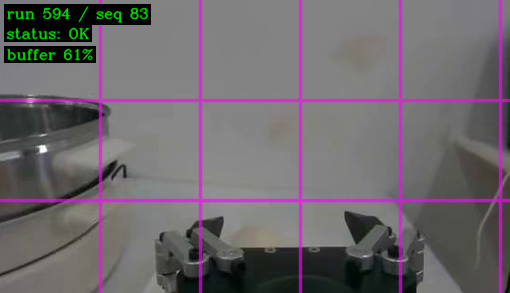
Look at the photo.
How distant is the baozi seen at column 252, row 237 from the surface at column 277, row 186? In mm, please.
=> About 219 millimetres apart.
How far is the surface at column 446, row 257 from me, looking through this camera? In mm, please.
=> Around 704 millimetres.
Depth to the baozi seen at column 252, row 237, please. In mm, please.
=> I'd say 494 millimetres.
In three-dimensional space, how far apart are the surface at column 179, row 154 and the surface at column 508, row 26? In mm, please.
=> My estimate is 724 millimetres.
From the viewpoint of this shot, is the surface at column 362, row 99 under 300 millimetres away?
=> no
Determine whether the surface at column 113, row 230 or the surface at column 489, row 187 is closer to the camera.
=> The surface at column 113, row 230 is closer to the camera.
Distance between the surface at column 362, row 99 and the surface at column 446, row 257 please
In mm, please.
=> I'd say 450 millimetres.
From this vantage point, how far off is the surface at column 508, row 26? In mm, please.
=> It's roughly 562 millimetres from the lens.
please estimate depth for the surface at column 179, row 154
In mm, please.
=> The surface at column 179, row 154 sits about 699 millimetres away.
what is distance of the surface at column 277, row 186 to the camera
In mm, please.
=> I'd estimate 698 millimetres.
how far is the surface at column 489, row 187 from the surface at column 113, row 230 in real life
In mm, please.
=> Looks like 759 millimetres.
